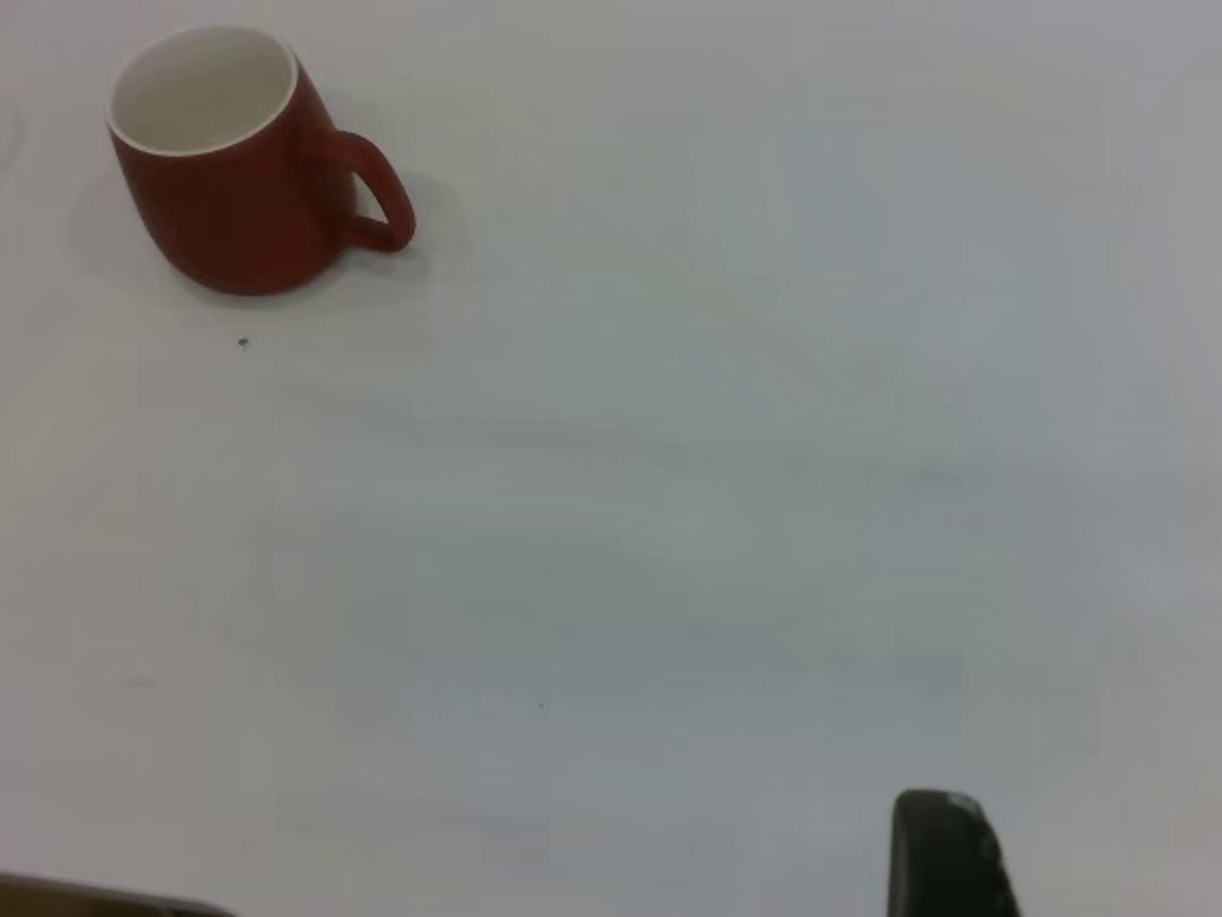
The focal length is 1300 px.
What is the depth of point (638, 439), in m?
0.561
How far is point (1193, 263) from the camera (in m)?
0.596
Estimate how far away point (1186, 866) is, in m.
0.464
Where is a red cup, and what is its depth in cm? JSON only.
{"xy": [237, 162], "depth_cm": 52.5}
